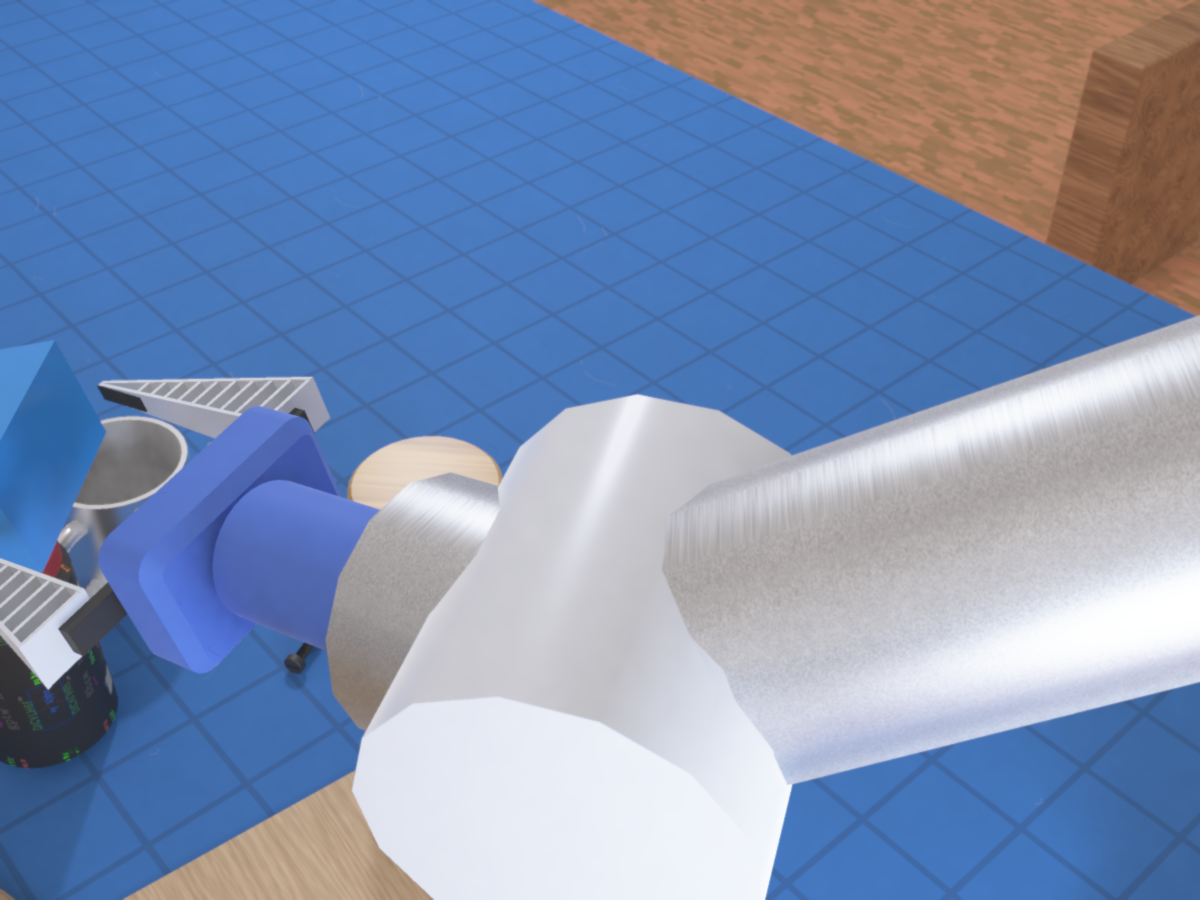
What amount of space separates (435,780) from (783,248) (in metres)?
0.799

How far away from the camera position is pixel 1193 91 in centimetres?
233.2

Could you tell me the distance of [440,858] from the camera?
0.355 metres

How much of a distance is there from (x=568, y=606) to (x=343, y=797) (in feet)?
1.308

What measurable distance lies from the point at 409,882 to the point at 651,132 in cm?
76.4

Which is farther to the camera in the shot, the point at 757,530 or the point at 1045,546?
the point at 757,530

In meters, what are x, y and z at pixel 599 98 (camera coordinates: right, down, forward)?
(0.000, -0.325, 1.272)

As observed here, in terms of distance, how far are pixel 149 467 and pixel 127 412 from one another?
12.6cm

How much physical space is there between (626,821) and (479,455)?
37.1cm

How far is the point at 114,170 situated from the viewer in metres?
1.167

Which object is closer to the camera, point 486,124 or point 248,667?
point 248,667

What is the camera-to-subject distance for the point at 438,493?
39.0 cm

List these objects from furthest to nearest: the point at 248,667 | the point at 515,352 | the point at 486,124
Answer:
the point at 486,124 → the point at 515,352 → the point at 248,667

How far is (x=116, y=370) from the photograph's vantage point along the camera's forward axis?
0.952 meters

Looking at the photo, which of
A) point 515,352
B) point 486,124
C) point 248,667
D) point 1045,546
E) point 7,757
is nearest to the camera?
point 1045,546

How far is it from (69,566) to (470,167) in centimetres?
61.1

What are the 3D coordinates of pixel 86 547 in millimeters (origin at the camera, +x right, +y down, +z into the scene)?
(-279, 53, 748)

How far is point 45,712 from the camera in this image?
0.667 m

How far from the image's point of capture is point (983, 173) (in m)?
2.893

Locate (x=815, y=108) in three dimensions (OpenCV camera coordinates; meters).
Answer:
(0.488, -0.774, 3.121)

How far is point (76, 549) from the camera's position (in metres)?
0.753

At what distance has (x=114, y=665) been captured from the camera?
748 millimetres

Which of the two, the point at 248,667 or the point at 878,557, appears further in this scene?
the point at 248,667
